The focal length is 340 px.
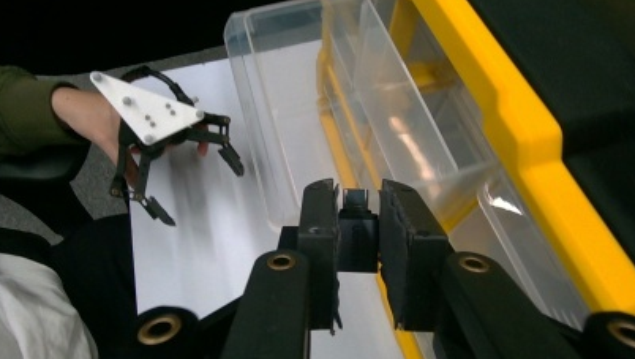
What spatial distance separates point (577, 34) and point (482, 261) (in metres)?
0.133

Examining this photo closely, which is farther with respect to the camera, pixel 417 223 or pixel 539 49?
pixel 539 49

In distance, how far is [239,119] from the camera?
0.512 meters

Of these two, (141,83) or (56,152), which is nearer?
(56,152)

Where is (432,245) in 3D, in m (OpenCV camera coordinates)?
(0.024, 0.014, 0.071)

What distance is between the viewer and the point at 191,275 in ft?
1.340

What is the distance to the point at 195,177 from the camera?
1.533ft

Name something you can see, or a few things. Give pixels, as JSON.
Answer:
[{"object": "drawer", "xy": [281, 111]}]

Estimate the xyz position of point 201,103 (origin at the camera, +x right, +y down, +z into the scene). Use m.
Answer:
(-0.176, -0.115, 0.525)

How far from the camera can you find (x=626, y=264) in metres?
0.108

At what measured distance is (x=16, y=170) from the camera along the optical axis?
1.379ft

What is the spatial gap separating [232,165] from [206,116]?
6.3 cm

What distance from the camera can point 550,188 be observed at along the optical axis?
120 mm

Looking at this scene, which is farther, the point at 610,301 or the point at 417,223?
the point at 610,301

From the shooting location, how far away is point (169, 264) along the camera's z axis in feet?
1.358

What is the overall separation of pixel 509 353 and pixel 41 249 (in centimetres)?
65.6

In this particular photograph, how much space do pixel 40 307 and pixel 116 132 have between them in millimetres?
221

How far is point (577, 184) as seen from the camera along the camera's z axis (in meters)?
0.122
